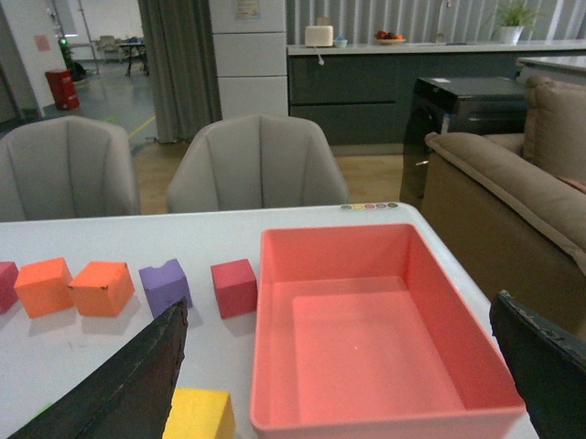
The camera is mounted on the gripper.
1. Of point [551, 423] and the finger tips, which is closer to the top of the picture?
the finger tips
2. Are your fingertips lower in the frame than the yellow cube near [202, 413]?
no
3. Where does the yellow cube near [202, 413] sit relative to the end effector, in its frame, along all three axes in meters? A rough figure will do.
0.10 metres to the left; 0.26 metres down; 0.13 metres forward
